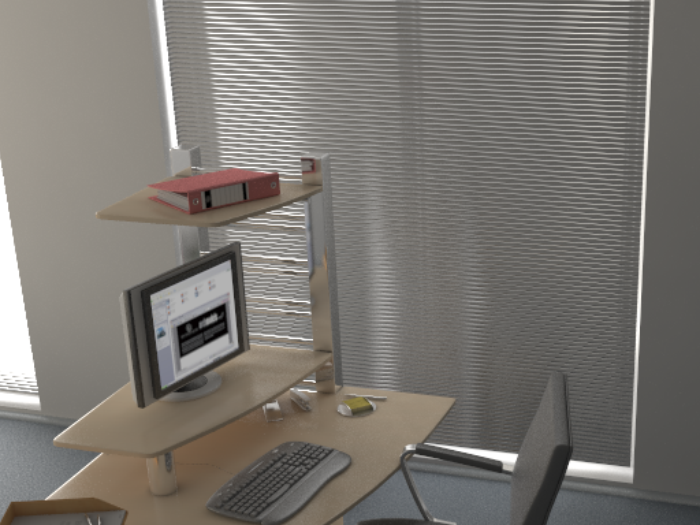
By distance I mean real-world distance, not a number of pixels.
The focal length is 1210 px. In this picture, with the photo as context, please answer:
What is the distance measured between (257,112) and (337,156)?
1.22ft

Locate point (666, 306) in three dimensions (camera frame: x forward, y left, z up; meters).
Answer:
(4.57, -1.22, -0.17)

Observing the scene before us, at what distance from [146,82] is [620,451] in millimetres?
2455

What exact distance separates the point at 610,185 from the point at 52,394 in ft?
9.25

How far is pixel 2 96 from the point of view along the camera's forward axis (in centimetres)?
538

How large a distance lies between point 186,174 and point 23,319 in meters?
1.98

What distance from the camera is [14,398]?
6.01 metres

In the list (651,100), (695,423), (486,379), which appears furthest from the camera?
(486,379)

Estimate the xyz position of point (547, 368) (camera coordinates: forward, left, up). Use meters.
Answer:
(4.91, -0.81, -0.43)

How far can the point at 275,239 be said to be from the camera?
5.19m

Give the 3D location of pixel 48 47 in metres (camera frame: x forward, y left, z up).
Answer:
(5.22, 1.23, 0.88)

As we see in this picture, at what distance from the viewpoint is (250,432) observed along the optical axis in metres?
3.96

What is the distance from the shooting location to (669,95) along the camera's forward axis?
4330mm

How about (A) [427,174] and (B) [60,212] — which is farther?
(B) [60,212]

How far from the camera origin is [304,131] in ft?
16.4

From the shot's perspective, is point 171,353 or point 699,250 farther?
point 699,250

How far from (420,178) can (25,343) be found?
7.09ft

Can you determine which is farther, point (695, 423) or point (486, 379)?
point (486, 379)

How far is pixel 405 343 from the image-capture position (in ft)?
16.8

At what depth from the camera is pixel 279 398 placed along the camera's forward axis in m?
4.21

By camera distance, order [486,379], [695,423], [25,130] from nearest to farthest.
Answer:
1. [695,423]
2. [486,379]
3. [25,130]

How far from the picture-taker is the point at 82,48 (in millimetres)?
5159

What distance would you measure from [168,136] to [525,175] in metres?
1.52
